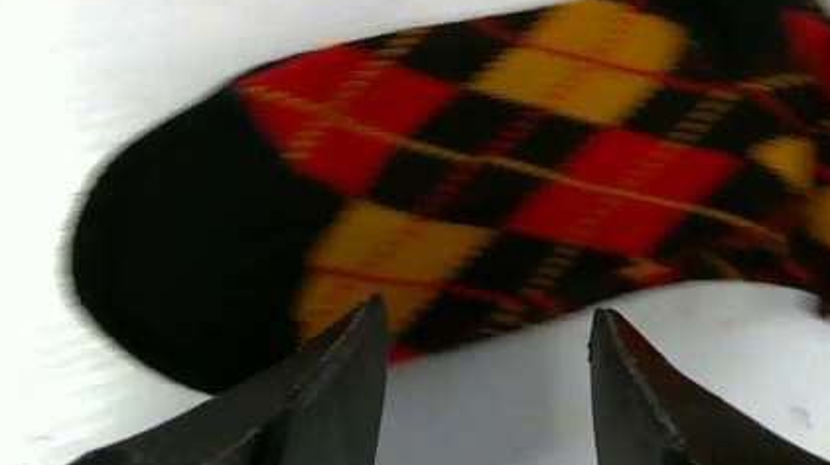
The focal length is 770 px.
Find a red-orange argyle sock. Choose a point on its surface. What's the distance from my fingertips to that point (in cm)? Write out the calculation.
Where the fingertips would meet: at (488, 323), depth ~ 14.9 cm
Red-orange argyle sock: at (493, 172), depth ~ 18.7 cm
Ahead = object depth - fingertip depth = 18.7 - 14.9 = 3.8 cm
Right of the fingertips ~ 0.0 cm
Down from the fingertips ~ -3.2 cm
Distance = sqrt(ahead**2 + right**2 + down**2) = sqrt(3.8**2 + 0.0**2 + (-3.2)**2) = 5.0 cm
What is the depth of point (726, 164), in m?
0.202
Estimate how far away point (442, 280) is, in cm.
18.3
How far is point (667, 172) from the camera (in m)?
0.199
